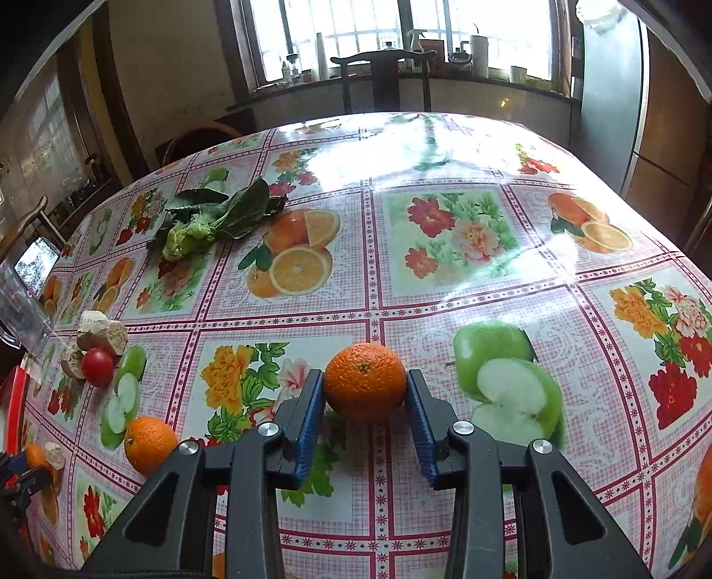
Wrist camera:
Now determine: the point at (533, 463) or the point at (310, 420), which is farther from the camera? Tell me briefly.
Probably the point at (310, 420).
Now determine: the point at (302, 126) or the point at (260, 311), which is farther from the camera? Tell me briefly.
Probably the point at (302, 126).
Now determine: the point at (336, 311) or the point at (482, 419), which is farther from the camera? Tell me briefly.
Probably the point at (336, 311).
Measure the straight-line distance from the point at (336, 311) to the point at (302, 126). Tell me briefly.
It's about 296 mm.
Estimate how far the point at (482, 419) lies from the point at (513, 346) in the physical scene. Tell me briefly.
They're about 41 mm apart.
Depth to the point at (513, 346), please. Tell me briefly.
Approximately 122 mm.
